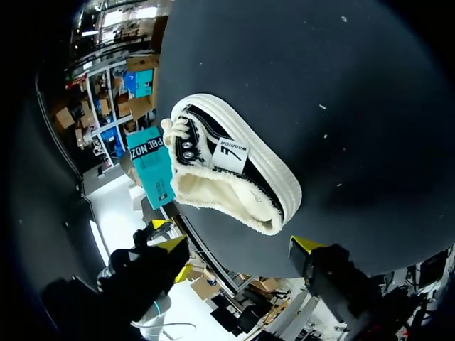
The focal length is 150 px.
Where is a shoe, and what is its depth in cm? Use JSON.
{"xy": [252, 186], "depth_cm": 15.1}
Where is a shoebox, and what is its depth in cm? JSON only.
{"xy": [151, 159], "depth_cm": 46.1}
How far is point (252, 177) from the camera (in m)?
0.16
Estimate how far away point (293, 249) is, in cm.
8.9
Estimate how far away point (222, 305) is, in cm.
226.3
